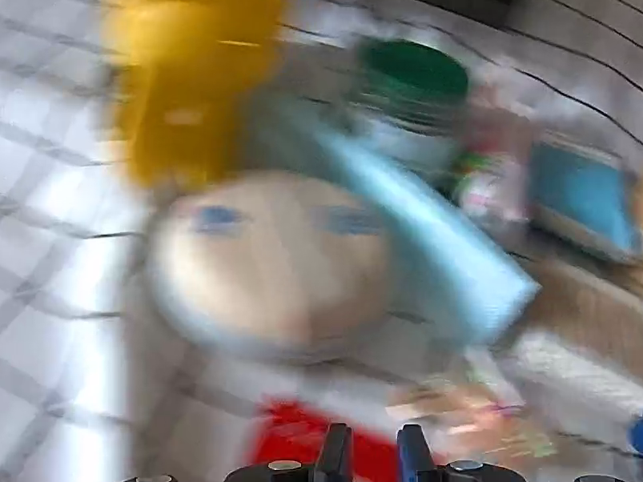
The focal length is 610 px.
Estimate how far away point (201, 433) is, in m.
0.211
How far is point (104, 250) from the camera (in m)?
0.237
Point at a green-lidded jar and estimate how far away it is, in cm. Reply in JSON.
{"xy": [407, 99], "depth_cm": 27.7}
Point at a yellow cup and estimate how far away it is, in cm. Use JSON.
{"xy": [190, 38], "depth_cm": 23.2}
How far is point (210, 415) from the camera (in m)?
0.217
